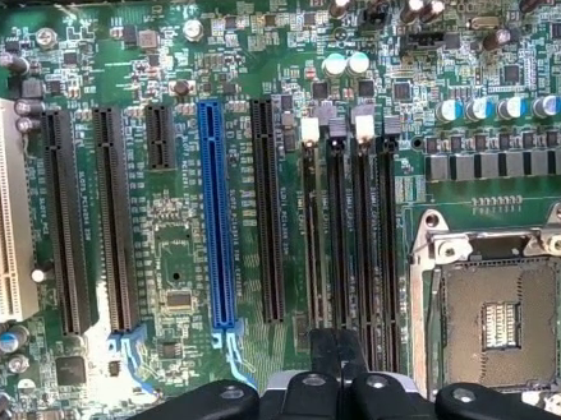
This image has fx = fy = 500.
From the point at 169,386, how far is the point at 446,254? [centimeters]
13.0 cm.
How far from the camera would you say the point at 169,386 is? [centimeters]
21.6 cm.
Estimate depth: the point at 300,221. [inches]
8.2 in.
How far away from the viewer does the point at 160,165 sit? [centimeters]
20.1 cm.
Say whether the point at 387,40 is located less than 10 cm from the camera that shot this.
No.
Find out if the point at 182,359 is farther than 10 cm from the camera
Yes.
